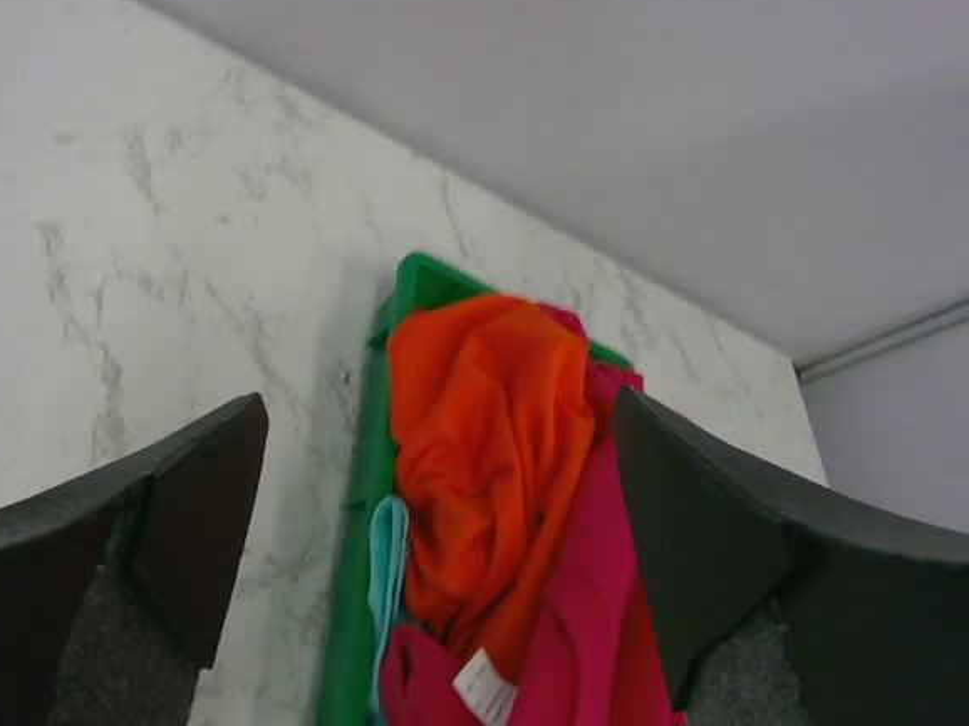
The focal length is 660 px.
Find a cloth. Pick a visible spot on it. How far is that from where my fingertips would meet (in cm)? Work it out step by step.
Where the fingertips would meet: pixel (434, 407), depth ≈ 14.9 cm
Cloth: pixel (490, 408), depth ≈ 37.9 cm
Ahead = object depth − fingertip depth = 37.9 − 14.9 = 23.0 cm
Right of the fingertips ≈ 3.0 cm
Down from the fingertips ≈ 2.9 cm
Straight-line distance = √(ahead² + right² + down²) = √(23.0² + 3.0² + 2.9²) = 23.4 cm
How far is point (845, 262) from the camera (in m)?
0.78
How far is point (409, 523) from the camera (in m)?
0.36
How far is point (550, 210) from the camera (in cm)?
71.0
